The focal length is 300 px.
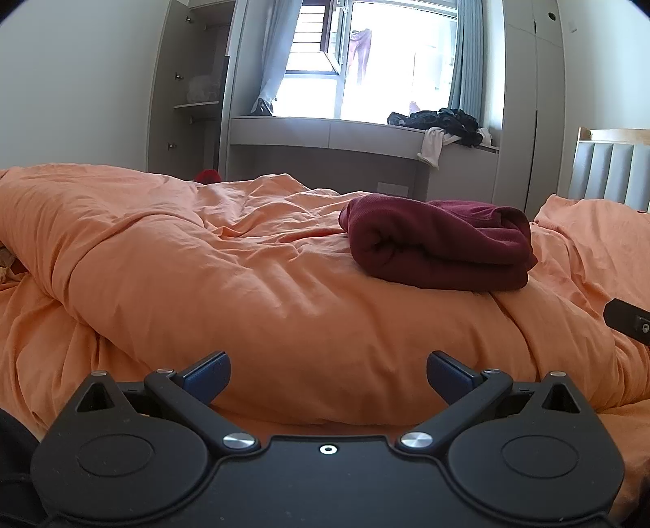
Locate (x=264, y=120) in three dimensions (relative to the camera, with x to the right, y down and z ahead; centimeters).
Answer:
(-43.9, -107.5, 177.4)

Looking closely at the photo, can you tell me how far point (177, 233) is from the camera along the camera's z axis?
28.8 centimetres

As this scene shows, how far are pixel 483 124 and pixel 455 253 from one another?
229.0 centimetres

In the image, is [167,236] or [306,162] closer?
[167,236]

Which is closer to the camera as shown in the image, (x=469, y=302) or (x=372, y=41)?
(x=469, y=302)

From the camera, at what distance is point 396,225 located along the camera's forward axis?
0.250 meters

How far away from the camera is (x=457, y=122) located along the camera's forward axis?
1.618 meters

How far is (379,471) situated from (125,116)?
214.3 cm

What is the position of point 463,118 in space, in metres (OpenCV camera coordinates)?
(0.879, -1.084, 1.661)

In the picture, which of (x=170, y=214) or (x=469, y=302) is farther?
(x=170, y=214)

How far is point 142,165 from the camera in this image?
5.491 ft

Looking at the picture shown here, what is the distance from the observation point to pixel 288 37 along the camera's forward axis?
1.847 meters

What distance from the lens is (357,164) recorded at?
2.281 metres

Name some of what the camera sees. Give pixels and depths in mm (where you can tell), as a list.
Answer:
- orange duvet [244,284]: 246 mm
- open wardrobe [195,102]: 1850 mm
- dark red garment [439,248]: 259 mm
- window bench [366,134]

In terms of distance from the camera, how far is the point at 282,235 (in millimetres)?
418

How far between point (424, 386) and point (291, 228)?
39.8 centimetres

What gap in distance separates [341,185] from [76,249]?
2250 mm

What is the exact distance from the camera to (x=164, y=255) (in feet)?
0.834
